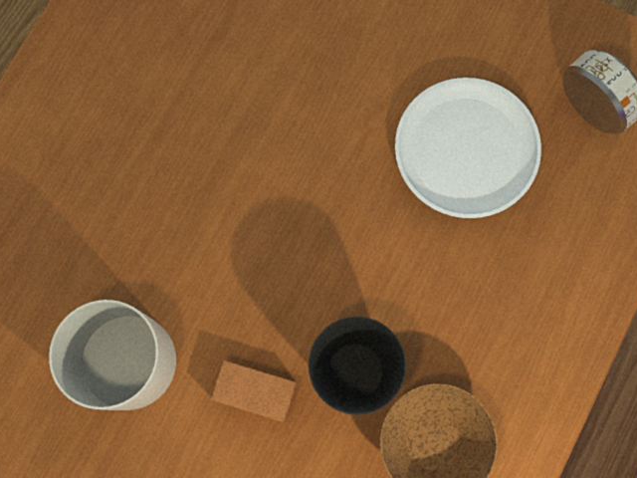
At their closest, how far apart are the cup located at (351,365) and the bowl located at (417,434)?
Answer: 0.4 inches
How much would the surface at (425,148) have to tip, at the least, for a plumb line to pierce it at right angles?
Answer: 0 degrees
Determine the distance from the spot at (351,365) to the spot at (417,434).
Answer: 3.6 inches
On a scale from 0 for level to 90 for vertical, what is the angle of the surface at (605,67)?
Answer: 19 degrees
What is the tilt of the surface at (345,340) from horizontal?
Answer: 75 degrees
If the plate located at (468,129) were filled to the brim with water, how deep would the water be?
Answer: 0.5 inches
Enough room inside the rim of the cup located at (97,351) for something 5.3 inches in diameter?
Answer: No
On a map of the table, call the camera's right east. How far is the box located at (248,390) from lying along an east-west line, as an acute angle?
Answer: 17 degrees
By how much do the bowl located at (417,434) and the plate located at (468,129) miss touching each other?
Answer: 6.8 inches
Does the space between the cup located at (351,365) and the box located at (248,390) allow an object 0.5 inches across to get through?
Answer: Yes
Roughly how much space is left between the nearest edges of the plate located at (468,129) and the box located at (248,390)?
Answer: 8.6 inches
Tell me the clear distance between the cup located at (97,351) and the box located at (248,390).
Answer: 1.8 inches
